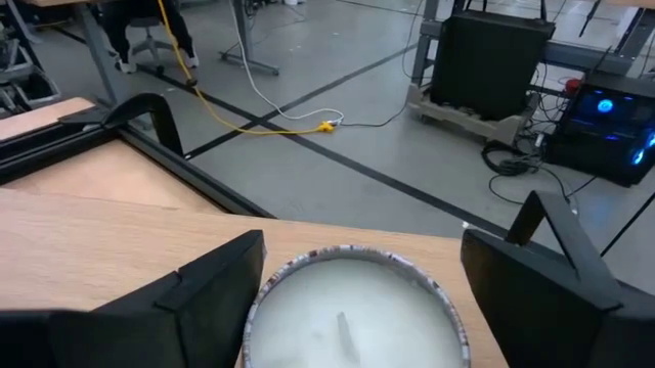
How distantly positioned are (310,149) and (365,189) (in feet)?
1.562

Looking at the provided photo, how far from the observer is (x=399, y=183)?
1818 mm

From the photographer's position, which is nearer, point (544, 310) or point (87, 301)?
point (544, 310)

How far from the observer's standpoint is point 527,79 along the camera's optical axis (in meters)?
1.885

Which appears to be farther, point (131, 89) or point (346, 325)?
point (131, 89)

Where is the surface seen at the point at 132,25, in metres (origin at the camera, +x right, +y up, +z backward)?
(-1.395, 1.149, -2.326)

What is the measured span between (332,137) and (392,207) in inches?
27.89

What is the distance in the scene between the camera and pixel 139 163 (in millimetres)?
438

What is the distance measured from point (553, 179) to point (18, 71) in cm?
280.5

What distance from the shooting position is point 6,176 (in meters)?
0.399

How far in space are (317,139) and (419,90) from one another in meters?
0.846

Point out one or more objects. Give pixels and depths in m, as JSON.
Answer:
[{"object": "silvery-white tealight candle", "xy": [353, 306], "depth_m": 0.095}]

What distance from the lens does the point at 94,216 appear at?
16.4 cm

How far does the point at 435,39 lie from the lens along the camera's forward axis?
246.5cm

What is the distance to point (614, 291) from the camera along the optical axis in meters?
0.065

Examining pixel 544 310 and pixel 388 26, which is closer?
pixel 544 310

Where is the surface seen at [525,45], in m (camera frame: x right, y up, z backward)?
(1.089, 0.783, -1.817)

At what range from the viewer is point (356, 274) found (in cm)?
10.3
